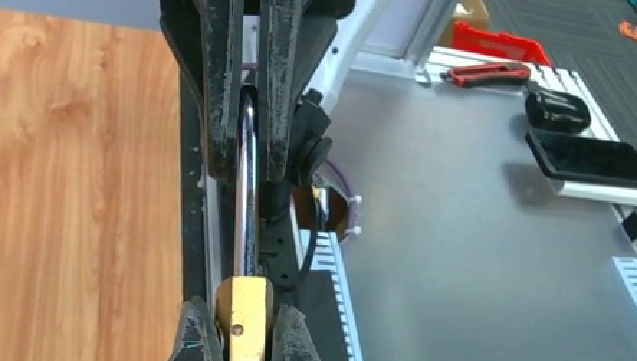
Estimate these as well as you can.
(1) If I'm looking through this camera, how far away is the point at 557,30? Roughly is fine.
Solution: 123 in
(2) In this photo, does the small brass padlock seen at 243,344 lie less than 3 in from the point the shot was taken from? (yes/no)
Solution: no
(3) What is the distance between the camera and the point at 357,147? Roughly is fine.
Solution: 28 in
(4) what is distance of the point at 524,204 to the camera
Roughly is fine.
Solution: 30 in
(5) Range to the point at 330,278? Roughly is fine.
Solution: 23 in
(6) Check which of the point at 355,181 and the point at 28,147 is farther from the camera.
Solution: the point at 355,181
(7) distance camera the point at 286,318
Roughly is fine.
Solution: 5 in
